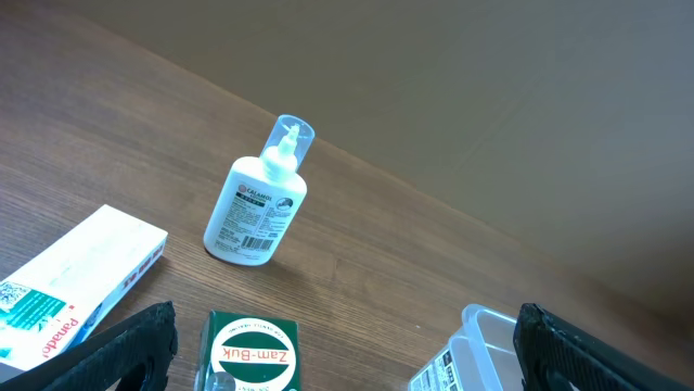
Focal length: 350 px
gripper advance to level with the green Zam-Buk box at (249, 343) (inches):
3.8
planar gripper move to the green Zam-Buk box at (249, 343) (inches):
2.6 to the left, 4.7 down
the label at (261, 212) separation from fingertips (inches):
7.8
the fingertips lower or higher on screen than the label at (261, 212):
lower
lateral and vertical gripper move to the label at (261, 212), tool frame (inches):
2.7 to the left, 2.5 down
